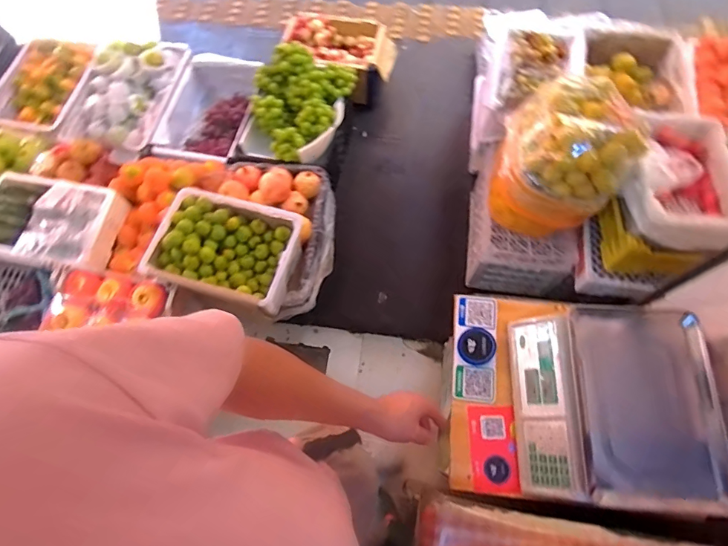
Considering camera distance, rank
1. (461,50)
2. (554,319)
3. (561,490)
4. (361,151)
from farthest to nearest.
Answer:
1. (461,50)
2. (361,151)
3. (554,319)
4. (561,490)

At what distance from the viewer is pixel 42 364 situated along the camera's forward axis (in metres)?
0.188

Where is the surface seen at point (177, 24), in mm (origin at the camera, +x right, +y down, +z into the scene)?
(-1037, -1387, 2348)

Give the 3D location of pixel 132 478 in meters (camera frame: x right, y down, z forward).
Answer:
(-0.109, 0.097, 0.199)

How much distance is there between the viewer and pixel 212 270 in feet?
3.949

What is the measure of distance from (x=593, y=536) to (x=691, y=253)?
0.770 metres

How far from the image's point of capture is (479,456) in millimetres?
830

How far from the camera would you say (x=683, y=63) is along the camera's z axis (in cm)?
145.3

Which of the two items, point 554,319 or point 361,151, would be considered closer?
point 554,319

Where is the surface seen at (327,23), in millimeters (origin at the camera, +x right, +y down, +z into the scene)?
(-162, -1102, 1868)

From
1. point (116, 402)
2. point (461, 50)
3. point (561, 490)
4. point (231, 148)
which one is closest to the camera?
point (116, 402)

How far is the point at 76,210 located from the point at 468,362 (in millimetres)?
1194

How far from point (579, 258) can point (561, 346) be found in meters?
0.578

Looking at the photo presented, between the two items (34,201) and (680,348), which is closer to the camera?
(680,348)

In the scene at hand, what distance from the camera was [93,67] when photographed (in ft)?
5.490

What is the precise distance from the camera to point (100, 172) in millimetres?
1562

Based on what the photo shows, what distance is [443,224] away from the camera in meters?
1.642

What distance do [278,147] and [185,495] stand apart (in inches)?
52.91

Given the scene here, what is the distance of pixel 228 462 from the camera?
0.977 ft

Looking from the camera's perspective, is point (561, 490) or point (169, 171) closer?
point (561, 490)

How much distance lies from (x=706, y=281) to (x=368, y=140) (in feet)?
4.550

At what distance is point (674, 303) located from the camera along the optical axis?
0.887 m

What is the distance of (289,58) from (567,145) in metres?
1.039
